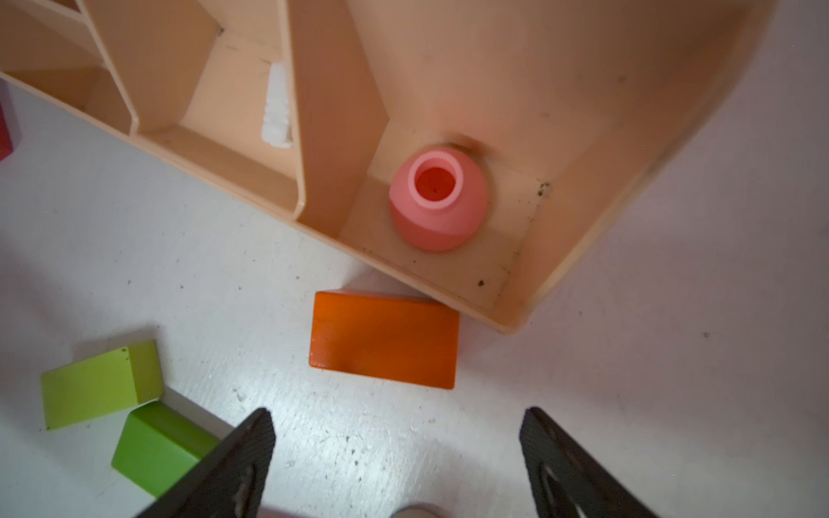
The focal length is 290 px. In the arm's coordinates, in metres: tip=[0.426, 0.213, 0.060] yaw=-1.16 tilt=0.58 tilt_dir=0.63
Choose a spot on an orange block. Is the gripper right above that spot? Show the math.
Orange block: pixel (385, 337)
Where the gripper would land: (418, 379)
Offset right in the picture: about -0.011 m
Offset up in the picture: about 0.023 m
Picture right, in the arm's axes = (cos(yaw), sin(yaw)) = (cos(-1.16), sin(-1.16)) = (0.399, -0.917)
Picture up, in the arm's axes = (-sin(yaw), cos(yaw)) = (0.917, 0.399)
Move = offset right * picture right + offset up * picture up = -0.011 * (0.399, -0.917) + 0.023 * (0.917, 0.399) = (0.017, 0.019) m
Goal = tip + move = (0.426, 0.213) + (0.017, 0.019) = (0.443, 0.232) m
Length of the move = sqrt(0.017^2 + 0.019^2) = 0.025 m
Lined up (within 0.02 m)? 0.025 >= 0.02, so no
